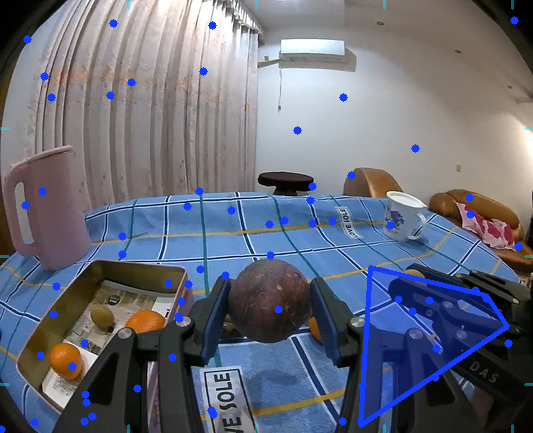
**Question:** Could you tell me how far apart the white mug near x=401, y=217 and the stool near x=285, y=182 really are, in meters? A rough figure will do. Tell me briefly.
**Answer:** Close to 1.76m.

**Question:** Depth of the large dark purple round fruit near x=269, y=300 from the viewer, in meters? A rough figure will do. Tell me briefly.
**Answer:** Estimated at 0.10m.

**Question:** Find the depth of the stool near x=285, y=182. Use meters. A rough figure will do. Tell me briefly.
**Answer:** Maybe 2.08m.

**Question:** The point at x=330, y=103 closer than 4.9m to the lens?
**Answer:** Yes

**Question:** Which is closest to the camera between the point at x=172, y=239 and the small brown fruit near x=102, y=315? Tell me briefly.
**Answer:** The small brown fruit near x=102, y=315 sits closer.

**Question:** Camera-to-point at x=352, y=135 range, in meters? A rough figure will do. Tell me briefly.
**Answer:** Roughly 2.24m from the viewpoint.

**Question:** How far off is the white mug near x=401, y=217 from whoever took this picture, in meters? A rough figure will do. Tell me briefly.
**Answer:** 0.38m from the camera.

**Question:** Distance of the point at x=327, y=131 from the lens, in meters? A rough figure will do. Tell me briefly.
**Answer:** 2.31m or so.

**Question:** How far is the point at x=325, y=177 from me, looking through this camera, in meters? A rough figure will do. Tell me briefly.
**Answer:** I'd estimate 2.54m.

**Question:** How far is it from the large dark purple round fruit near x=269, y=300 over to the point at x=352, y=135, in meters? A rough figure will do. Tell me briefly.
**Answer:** I'd say 2.69m.

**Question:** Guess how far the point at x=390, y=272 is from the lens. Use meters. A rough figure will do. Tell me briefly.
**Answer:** I'd estimate 0.29m.

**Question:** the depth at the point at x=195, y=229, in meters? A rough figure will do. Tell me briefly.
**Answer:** Roughly 0.38m from the viewpoint.

